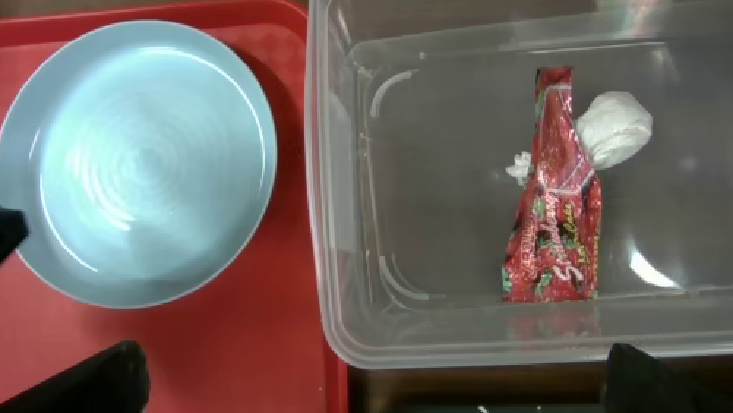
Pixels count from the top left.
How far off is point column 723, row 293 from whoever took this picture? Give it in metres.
It's roughly 0.281 metres from the lens.
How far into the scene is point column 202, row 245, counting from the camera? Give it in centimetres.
Estimated at 30.7 centimetres.
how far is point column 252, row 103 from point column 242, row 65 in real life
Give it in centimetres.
approx 2.4 centimetres
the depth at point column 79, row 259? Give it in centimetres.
I'd estimate 31.2 centimetres.
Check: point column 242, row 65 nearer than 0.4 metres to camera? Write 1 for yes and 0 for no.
1
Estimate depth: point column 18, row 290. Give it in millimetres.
The depth is 316 millimetres.
